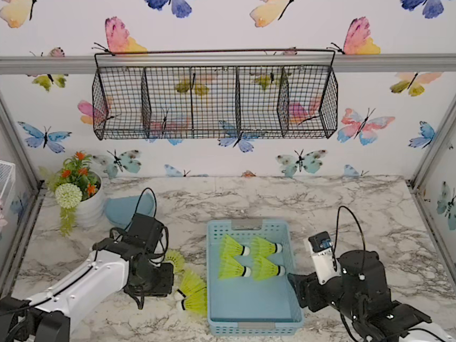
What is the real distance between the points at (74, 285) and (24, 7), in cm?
67.2
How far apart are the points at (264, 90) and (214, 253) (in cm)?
43.5
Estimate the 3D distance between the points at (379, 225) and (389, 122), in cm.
28.5
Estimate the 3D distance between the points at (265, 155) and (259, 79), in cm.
28.7
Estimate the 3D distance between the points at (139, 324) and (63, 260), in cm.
28.0
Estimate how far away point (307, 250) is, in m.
0.758
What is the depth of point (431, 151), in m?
1.161
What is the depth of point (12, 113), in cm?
108.1
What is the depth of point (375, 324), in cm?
61.4
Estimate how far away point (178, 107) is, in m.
1.020
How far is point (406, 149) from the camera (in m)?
1.176
